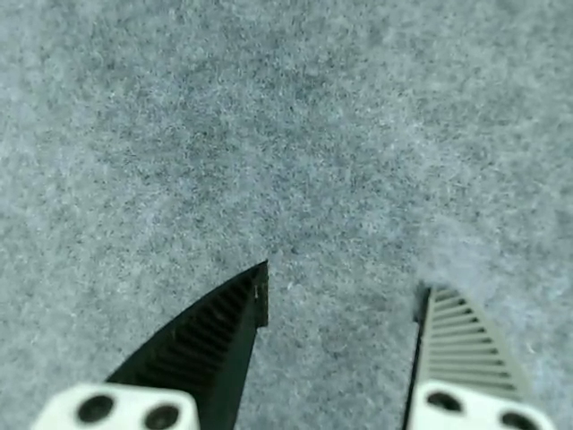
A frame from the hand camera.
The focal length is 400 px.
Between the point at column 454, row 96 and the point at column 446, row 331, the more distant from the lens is the point at column 454, row 96.
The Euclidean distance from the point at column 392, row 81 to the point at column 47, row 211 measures 13.3 cm.
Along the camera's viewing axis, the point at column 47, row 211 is 15.2 cm out.
